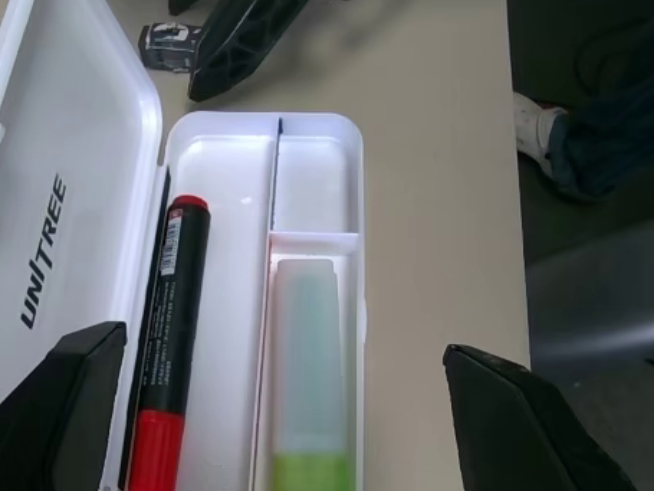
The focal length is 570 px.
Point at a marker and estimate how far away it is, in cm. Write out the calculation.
Position in the image: (176, 308)
Opposite edges: (145, 349), (192, 355)
Apparent size = sqrt((192 - 145)^2 + (355 - 349)^2) = 47 px
Real size: about 1.8 cm
Depth = focal length * real size / apparent size = 570 * 1.8 / 47 = 21.8 cm
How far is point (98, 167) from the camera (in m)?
0.22
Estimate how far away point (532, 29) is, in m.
1.18
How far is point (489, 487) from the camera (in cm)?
10.0
